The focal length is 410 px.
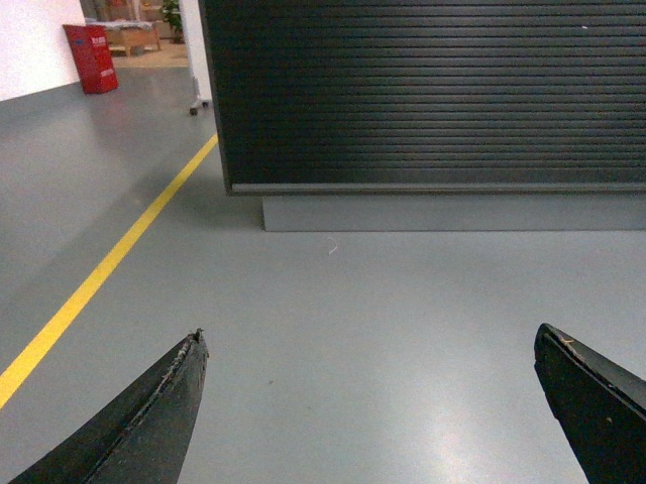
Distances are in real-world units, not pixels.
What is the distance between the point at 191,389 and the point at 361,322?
86.0cm

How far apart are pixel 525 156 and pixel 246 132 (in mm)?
789

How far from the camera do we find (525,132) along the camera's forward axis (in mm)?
1119

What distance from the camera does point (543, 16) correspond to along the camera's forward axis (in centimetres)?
97.1

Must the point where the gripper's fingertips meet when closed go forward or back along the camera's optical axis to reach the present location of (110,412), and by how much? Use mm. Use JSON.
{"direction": "back", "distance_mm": 27}

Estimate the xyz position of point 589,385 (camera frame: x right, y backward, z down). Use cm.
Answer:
(5.1, -8.0, 2.7)

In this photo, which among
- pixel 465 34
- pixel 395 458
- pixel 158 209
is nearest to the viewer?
pixel 395 458

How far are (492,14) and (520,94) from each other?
8.46 inches

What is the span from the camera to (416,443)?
2.319 feet

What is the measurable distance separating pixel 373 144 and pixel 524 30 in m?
0.455

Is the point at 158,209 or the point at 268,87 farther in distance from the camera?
the point at 158,209

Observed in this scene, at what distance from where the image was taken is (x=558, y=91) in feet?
3.487

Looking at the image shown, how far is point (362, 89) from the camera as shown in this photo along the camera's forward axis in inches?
42.07

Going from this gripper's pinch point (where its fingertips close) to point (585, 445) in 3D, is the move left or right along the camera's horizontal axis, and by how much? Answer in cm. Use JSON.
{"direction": "right", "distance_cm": 4.3}

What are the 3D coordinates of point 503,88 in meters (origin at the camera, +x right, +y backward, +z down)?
(0.447, -1.061, -0.427)

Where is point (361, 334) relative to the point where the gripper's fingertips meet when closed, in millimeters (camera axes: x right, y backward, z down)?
(56, -805, 164)

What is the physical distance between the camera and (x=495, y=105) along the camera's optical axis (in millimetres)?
1085

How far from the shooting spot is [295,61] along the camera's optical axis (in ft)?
3.408

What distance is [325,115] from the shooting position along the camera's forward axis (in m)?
1.104

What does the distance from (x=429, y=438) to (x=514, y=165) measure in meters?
0.810

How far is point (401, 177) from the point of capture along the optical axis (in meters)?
1.185

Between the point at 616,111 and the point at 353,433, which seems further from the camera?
the point at 616,111

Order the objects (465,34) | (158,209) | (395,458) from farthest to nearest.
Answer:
1. (158,209)
2. (465,34)
3. (395,458)

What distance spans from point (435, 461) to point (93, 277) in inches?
37.76

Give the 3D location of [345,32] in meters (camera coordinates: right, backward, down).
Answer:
(0.032, -1.000, -0.540)

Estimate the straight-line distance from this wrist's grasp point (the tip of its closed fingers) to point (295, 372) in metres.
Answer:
0.763

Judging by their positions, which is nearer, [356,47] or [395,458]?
[395,458]
